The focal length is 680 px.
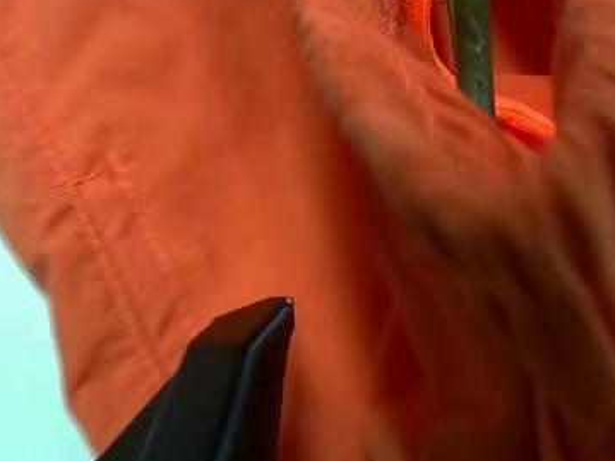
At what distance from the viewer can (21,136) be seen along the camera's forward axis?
5.03 inches

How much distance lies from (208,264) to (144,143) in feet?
0.087

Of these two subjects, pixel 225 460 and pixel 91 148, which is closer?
pixel 225 460

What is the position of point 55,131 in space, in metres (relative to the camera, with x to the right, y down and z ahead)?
(-0.045, -0.018, 0.127)

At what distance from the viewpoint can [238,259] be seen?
0.118m

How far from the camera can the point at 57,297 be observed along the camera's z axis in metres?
0.118

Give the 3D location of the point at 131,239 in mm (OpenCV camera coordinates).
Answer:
(-30, 2, 120)

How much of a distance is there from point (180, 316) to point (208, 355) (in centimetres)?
3.6

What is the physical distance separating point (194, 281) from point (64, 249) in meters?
0.023

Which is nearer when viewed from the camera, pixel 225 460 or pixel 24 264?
pixel 225 460

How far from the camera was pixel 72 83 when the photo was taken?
5.16 inches

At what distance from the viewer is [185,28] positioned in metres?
0.136

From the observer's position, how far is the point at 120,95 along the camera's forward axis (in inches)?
5.13

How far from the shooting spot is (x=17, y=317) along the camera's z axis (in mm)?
121

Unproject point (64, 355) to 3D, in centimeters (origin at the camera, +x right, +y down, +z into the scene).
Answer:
(-4.2, 2.2, 12.0)

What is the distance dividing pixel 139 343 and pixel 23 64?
5.9 cm

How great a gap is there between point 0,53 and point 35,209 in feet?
0.109

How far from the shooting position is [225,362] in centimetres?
7.8

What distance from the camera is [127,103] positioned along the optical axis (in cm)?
13.0

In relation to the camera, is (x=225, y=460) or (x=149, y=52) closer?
(x=225, y=460)
